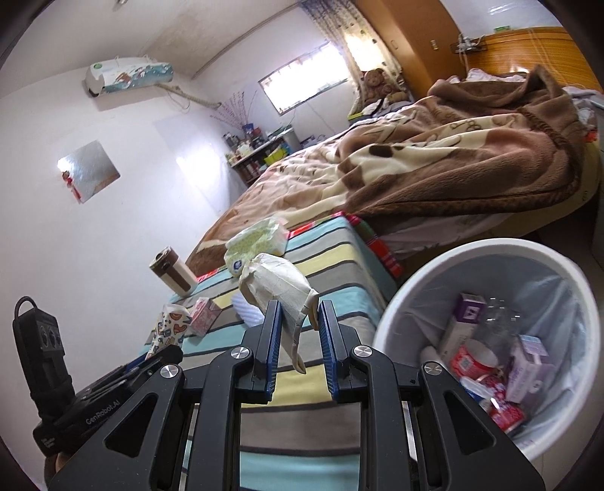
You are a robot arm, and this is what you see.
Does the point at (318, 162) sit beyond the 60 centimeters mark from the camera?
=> Yes.
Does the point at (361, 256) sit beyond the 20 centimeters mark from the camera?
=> Yes.
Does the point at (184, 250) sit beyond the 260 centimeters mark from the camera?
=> No.
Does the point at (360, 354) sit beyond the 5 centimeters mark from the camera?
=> Yes.
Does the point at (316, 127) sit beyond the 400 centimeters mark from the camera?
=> No.
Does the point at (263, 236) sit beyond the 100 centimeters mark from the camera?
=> No.
